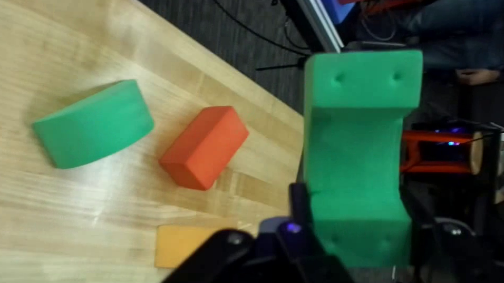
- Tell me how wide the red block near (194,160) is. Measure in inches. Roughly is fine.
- About 2 inches, judging by the image.
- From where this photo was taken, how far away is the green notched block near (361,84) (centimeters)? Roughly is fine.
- 14 centimeters.
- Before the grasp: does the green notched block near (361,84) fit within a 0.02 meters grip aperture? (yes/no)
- no
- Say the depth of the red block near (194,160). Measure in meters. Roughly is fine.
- It's roughly 0.33 meters from the lens.
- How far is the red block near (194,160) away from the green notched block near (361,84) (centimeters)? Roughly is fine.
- Roughly 21 centimeters in a straight line.
